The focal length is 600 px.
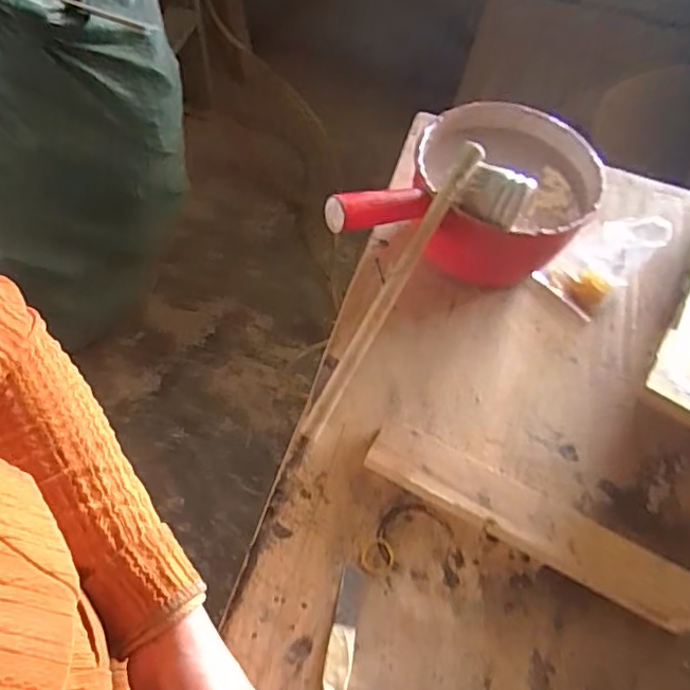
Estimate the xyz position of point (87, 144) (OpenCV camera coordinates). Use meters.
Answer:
(-0.456, -0.345, 1.083)

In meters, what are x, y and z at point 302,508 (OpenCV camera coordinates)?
(-0.039, 0.146, 0.516)

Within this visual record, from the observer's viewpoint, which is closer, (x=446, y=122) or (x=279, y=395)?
(x=446, y=122)

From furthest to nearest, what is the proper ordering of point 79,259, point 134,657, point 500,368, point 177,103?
point 79,259 → point 177,103 → point 500,368 → point 134,657

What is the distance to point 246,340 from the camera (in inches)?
63.27

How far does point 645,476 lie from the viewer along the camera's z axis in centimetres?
58.6

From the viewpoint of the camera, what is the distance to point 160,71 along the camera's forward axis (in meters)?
1.053

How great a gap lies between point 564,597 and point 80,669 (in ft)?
1.307

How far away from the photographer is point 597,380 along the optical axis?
0.648 m

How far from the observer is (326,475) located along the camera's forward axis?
1.773 ft

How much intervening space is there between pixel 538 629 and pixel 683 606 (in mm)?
116

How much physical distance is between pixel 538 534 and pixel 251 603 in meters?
0.250

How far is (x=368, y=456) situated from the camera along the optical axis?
0.536 metres

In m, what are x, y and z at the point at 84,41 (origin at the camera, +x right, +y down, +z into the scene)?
(-0.400, -0.452, 0.959)

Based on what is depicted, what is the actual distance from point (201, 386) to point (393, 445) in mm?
1043

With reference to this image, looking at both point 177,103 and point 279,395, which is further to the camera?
point 279,395

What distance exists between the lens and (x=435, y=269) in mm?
688

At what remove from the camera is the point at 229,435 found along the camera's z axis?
1.438m

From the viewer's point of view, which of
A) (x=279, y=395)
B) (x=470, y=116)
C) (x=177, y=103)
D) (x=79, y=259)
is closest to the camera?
(x=470, y=116)

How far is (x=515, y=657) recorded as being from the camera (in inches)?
18.53

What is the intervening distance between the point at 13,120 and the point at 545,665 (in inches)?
43.49

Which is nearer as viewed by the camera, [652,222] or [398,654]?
[398,654]

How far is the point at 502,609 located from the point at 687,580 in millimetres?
150
